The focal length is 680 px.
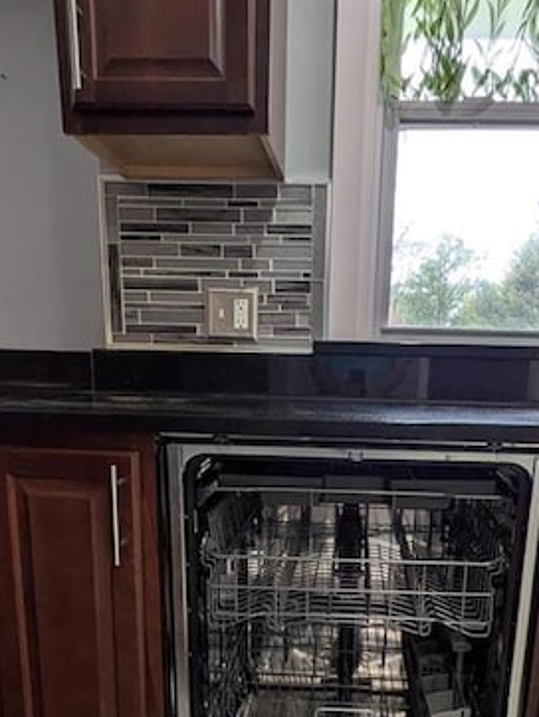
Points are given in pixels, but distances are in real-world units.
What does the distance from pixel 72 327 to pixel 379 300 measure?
2.83 ft

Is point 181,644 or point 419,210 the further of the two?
point 419,210

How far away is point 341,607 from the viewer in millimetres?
1139

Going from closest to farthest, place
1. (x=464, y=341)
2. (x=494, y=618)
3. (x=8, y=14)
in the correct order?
(x=494, y=618) < (x=464, y=341) < (x=8, y=14)

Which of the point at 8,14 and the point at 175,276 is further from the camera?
the point at 8,14

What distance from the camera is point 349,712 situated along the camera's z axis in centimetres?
109

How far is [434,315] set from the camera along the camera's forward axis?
175 centimetres

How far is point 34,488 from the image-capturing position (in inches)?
46.5

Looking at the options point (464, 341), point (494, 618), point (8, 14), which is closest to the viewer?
point (494, 618)

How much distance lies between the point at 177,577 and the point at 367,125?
114 cm

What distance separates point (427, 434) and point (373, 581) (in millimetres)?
327

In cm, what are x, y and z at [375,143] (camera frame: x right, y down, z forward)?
(25, -46, 175)

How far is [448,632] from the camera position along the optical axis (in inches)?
45.7

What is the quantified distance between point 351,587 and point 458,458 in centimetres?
31

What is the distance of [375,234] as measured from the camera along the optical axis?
1746mm

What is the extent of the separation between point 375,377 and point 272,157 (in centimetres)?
50

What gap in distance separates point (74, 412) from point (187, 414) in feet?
0.64

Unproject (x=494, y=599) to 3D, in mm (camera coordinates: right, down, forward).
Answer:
(369, 392, 1028)

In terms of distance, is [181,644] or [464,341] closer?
[181,644]

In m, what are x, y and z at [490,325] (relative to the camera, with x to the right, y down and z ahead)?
(0.55, -0.06, 1.73)

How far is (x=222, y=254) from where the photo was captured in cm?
172

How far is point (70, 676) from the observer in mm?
1154

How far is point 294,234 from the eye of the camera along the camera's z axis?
1710 millimetres
